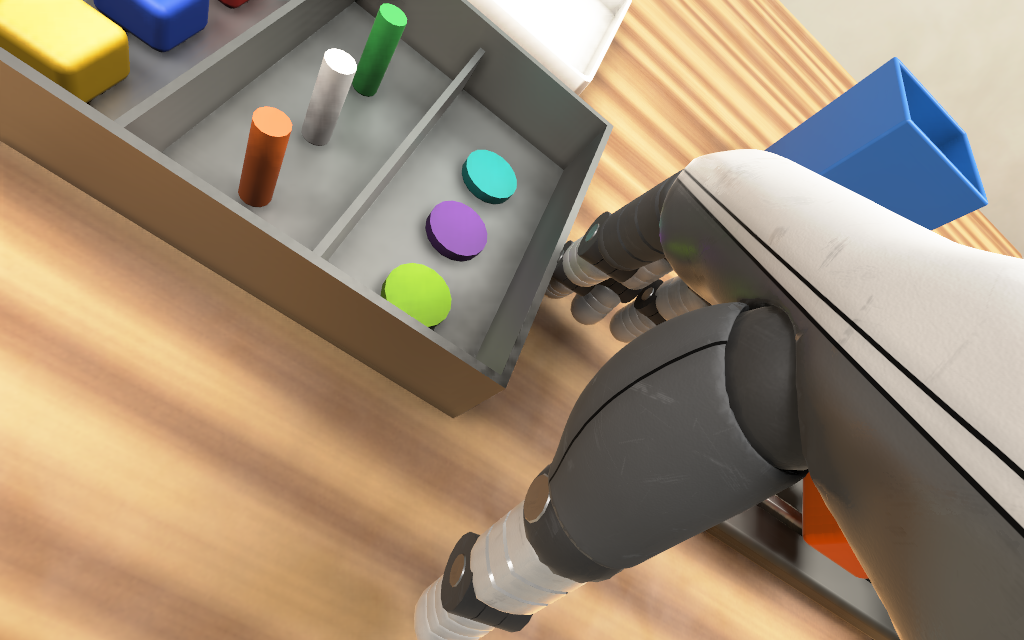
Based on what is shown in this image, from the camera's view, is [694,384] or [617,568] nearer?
[694,384]

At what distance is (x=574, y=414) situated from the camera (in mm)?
125

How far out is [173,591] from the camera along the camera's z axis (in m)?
0.18

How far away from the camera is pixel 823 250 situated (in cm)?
9.6

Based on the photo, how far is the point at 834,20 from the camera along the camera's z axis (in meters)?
2.05

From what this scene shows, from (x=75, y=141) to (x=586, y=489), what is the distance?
206 millimetres

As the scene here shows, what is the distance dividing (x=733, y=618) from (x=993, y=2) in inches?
100.46

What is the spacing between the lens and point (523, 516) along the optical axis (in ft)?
0.47

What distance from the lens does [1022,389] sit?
0.06 meters

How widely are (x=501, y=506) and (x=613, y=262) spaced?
0.406 feet

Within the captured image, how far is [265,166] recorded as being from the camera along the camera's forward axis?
0.21m

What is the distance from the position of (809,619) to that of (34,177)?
449mm

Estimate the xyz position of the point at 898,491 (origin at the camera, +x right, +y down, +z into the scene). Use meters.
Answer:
(0.051, 0.023, 0.070)

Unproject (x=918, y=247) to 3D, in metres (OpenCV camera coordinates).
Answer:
(0.065, -0.012, 0.085)

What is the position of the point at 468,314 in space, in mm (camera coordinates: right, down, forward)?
(-23, -3, 276)

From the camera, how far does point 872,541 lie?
7.6 cm

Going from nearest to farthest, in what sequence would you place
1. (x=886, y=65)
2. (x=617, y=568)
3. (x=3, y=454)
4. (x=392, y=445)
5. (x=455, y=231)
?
(x=617, y=568) < (x=3, y=454) < (x=392, y=445) < (x=455, y=231) < (x=886, y=65)

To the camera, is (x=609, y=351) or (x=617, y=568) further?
(x=609, y=351)

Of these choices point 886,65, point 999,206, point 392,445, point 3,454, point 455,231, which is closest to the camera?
point 3,454

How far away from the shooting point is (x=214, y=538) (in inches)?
7.38

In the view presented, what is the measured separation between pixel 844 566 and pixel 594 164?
0.852ft

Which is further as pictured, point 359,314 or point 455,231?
point 455,231

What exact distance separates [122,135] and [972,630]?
236 millimetres
